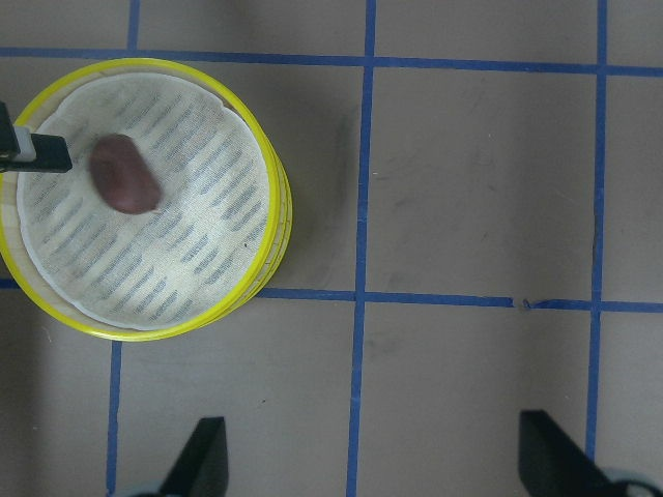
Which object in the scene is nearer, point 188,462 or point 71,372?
point 188,462

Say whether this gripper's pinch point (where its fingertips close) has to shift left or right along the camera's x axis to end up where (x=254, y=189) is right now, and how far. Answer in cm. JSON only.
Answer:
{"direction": "left", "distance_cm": 8.0}

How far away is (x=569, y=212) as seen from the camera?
1.556ft

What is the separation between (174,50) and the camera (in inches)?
19.09

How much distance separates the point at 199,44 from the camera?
1.589 feet

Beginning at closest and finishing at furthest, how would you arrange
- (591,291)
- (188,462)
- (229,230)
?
1. (188,462)
2. (229,230)
3. (591,291)

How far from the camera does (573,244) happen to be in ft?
1.554

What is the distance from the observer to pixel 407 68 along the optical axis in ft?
1.583

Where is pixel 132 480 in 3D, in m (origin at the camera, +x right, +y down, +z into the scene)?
(-0.208, 0.238, 0.482)

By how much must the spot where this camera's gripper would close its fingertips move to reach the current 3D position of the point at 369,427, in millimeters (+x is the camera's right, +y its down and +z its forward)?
(21, 123, 321)

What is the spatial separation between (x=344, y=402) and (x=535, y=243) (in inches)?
9.74

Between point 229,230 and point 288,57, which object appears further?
point 288,57

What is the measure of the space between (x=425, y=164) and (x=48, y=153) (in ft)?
1.076

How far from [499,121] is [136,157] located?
13.45 inches

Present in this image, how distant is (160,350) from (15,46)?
1.132 feet

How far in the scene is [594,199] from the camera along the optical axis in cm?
47.3

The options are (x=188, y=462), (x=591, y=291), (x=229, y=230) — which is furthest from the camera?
(x=591, y=291)

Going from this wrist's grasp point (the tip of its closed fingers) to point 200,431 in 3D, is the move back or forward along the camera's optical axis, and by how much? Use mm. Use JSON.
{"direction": "back", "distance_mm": 25}

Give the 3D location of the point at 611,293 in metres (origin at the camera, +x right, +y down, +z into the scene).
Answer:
(0.271, 0.048, 0.472)

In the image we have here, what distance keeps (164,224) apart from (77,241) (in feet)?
0.242

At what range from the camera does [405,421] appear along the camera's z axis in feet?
1.575

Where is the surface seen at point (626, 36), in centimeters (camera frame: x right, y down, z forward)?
(29.1, -21.0, 47.9)

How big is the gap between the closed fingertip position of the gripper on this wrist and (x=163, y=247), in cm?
29.1

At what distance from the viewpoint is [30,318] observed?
48.3 centimetres

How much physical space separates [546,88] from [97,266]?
45.2cm

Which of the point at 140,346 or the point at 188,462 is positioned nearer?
the point at 188,462

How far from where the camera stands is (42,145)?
0.281 metres
